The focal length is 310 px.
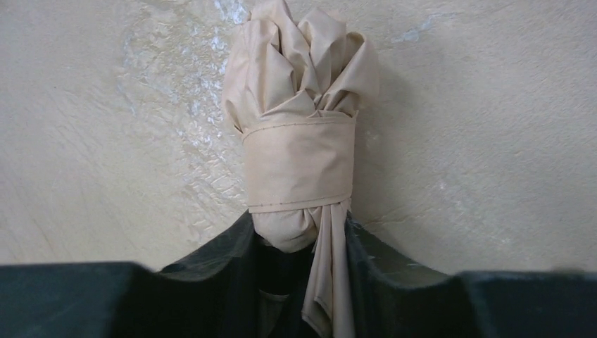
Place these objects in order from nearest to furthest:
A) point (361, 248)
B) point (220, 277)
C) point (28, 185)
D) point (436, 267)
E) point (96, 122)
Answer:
1. point (220, 277)
2. point (361, 248)
3. point (436, 267)
4. point (96, 122)
5. point (28, 185)

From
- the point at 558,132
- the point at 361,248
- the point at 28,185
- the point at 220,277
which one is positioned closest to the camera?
the point at 220,277

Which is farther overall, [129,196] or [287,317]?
[129,196]

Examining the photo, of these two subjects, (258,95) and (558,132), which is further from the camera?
(558,132)

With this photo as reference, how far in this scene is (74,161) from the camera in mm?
224

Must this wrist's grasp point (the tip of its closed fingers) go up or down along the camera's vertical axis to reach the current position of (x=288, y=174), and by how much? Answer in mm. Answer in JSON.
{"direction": "up", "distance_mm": 26}

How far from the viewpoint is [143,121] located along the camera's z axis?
0.20m

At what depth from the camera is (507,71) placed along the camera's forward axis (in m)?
0.14

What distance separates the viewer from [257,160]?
0.11 metres

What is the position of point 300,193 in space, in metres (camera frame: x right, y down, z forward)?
(-0.001, 0.007, 0.106)

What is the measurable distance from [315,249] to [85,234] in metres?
0.21

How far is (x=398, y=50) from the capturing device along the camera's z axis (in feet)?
0.51

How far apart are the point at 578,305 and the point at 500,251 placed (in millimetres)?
145

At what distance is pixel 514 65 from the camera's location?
0.14 m

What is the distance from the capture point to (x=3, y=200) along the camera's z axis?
0.25m

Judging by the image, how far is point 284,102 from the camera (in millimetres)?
103

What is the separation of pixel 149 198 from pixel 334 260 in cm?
15.9

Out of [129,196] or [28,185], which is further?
[28,185]

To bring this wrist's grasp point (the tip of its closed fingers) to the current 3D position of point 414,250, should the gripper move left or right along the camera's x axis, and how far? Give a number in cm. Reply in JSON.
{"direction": "right", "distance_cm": 6.2}

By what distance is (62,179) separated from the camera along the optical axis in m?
0.23

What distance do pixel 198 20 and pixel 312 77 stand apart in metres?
0.12

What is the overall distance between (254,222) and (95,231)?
0.605 ft

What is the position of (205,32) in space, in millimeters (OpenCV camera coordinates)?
(-59, -84, 181)

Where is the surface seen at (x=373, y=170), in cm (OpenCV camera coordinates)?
(3.7, -0.2, 16.7)

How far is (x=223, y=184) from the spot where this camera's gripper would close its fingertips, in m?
0.07

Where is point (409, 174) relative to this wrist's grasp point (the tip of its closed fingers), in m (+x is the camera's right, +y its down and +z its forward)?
(0.057, -0.026, 0.014)

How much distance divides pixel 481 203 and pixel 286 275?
108 millimetres
